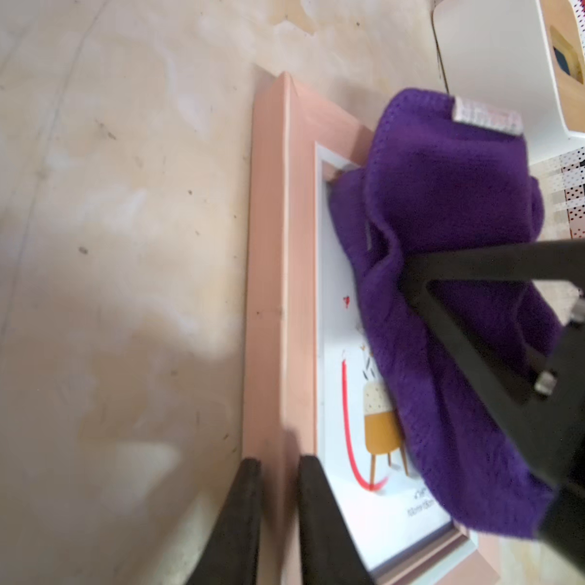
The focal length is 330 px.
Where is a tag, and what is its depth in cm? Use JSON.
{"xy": [478, 114], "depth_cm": 12.1}
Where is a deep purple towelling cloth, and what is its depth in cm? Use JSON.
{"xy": [442, 189], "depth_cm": 12.5}
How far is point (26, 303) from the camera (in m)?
0.076
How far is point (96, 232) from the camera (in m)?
0.088
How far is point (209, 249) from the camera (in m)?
0.109
